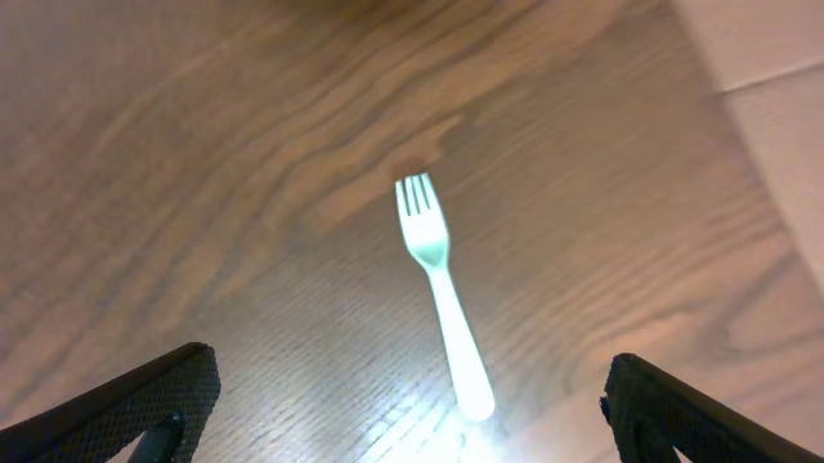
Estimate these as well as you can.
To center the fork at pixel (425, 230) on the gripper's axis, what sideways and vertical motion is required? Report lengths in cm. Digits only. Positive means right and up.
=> (0.9, -3.3)
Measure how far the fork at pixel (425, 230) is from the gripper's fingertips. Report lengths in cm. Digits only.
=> 15.9
